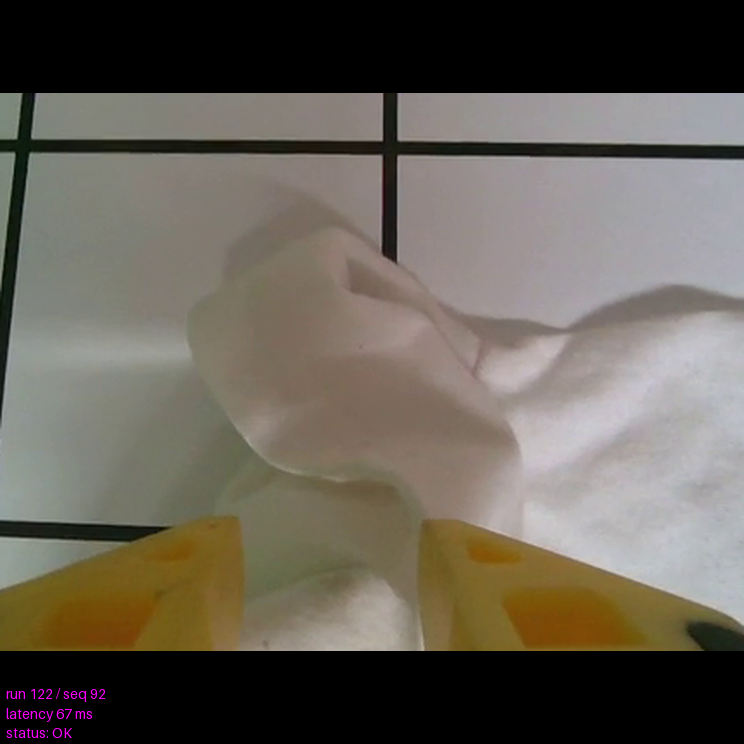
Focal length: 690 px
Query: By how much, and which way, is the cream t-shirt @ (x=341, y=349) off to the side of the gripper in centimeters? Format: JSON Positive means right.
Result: {"right_cm": 0.3}
